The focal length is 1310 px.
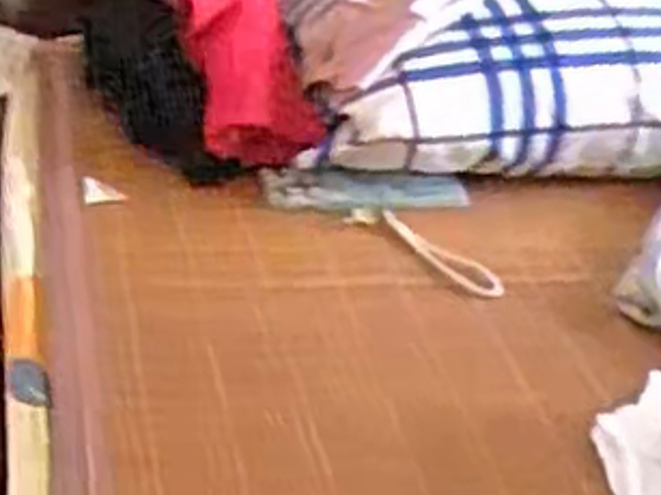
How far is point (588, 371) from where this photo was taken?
894 mm

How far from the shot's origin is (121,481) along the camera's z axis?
0.78 metres

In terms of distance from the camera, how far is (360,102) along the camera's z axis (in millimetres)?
1009

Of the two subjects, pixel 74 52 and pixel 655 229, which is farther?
pixel 74 52

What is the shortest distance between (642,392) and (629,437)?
45 mm

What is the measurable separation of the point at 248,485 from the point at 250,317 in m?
0.15

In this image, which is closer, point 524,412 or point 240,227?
point 524,412

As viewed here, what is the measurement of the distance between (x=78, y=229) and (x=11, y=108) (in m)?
0.21

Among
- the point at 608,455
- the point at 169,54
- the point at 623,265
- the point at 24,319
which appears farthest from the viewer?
the point at 169,54

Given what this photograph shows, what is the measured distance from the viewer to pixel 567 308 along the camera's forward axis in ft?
3.17

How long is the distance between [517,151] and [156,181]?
29.1cm

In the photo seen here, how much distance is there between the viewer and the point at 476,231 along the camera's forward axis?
1.03 meters

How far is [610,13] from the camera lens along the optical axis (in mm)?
1095

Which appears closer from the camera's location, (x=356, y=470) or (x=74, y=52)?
(x=356, y=470)

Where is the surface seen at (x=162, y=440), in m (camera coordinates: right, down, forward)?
(-0.103, 0.118, 0.801)

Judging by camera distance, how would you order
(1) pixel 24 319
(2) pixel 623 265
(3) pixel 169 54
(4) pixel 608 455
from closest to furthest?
(4) pixel 608 455, (1) pixel 24 319, (2) pixel 623 265, (3) pixel 169 54

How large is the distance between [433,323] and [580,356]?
0.339 feet

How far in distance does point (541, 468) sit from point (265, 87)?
45.0 cm

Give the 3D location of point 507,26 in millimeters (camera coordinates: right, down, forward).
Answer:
(144, -180, 1071)

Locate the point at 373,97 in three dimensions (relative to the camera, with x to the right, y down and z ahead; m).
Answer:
(0.033, -0.115, 1.011)

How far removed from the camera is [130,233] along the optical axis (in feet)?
3.17

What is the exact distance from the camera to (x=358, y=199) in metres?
1.03

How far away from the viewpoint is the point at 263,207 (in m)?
1.03
